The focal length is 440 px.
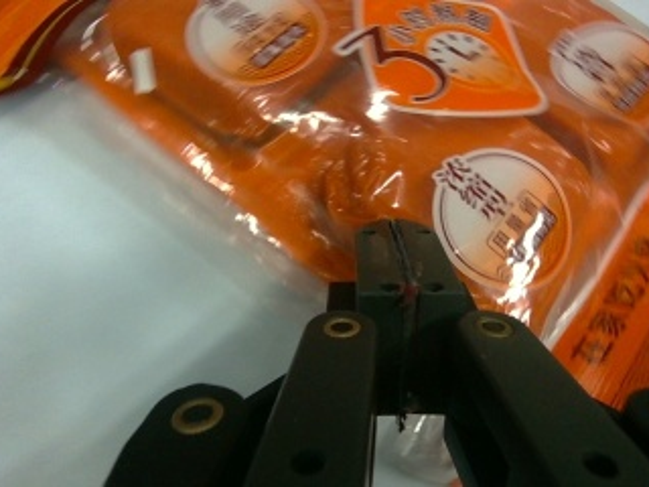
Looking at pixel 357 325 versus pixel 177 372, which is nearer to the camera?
pixel 357 325

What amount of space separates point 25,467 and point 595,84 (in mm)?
178

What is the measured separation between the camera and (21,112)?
0.421 feet

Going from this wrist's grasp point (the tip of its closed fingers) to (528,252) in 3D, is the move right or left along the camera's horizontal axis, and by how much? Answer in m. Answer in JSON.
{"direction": "right", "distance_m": 0.030}

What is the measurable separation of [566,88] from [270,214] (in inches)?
3.73

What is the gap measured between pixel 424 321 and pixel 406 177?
4.0 cm

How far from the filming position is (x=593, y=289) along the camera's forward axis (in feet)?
0.34

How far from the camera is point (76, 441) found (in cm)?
9.9

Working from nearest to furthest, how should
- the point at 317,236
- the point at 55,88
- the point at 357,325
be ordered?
the point at 357,325
the point at 317,236
the point at 55,88

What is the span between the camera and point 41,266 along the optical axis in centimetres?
11.3

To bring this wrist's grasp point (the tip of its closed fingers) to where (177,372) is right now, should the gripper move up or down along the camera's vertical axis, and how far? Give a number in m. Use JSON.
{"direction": "down", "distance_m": 0.023}

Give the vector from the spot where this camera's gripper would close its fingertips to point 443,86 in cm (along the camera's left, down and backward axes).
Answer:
(-1.5, -4.9, -0.1)

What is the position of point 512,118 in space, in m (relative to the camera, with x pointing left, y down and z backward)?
(-0.049, -0.033, -0.113)

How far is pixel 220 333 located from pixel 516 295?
2.80 inches

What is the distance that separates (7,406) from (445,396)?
0.10 m

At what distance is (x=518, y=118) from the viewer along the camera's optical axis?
11.3 cm

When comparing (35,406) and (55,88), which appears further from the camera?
(55,88)

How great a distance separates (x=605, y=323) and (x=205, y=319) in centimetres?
9.9

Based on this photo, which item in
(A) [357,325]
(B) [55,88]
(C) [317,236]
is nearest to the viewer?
(A) [357,325]

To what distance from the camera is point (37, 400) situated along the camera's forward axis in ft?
0.33

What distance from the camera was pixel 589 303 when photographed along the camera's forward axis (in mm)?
103

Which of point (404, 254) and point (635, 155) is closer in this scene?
point (404, 254)

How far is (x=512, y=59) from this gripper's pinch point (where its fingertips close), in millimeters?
74

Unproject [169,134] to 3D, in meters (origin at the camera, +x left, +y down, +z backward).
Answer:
(0.037, -0.026, -0.107)

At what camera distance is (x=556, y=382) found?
5.6cm

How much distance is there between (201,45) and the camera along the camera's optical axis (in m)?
0.11

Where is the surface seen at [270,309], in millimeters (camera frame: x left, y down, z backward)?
(13, 16, -105)
